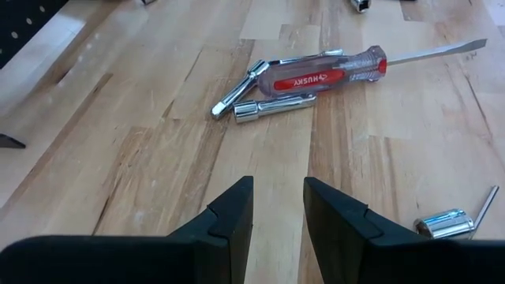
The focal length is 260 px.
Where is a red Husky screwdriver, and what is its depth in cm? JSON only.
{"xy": [314, 74], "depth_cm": 21.0}
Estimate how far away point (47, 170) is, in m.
0.205
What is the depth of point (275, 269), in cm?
15.1
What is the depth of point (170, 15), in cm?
32.7
